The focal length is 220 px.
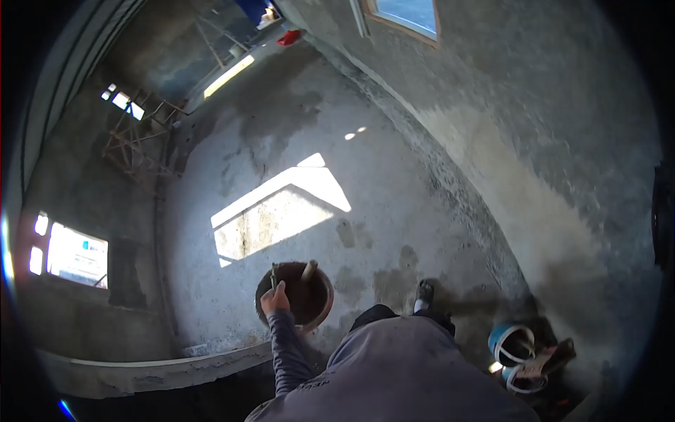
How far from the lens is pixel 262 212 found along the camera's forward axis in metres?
2.074

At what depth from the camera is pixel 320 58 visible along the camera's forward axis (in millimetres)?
2301

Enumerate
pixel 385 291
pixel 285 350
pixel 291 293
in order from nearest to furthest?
pixel 285 350, pixel 291 293, pixel 385 291

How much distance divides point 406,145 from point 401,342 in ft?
5.475

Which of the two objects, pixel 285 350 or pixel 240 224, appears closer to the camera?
pixel 285 350

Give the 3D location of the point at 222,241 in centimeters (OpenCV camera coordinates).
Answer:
(-127.9, 29.8, 217.0)

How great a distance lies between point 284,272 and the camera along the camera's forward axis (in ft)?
2.603

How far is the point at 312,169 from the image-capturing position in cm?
199.9

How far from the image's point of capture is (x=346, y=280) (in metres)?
1.592

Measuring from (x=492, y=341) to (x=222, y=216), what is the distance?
9.101ft

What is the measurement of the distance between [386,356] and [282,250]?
1.644 meters

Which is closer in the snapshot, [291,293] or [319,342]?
[291,293]

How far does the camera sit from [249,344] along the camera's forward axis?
5.175 ft

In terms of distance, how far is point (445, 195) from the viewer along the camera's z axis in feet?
4.945

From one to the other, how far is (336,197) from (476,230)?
1.143 metres

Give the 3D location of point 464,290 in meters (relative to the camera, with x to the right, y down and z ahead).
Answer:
(0.888, 0.522, 1.257)

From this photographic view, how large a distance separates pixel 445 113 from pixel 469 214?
0.743 m

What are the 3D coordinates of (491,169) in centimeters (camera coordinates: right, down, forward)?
(90.2, -26.7, 101.0)

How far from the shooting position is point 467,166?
1.290 metres

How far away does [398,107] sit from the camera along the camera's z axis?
178.8cm

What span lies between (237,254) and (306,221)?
2.835 ft

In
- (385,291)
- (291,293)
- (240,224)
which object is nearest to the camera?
(291,293)
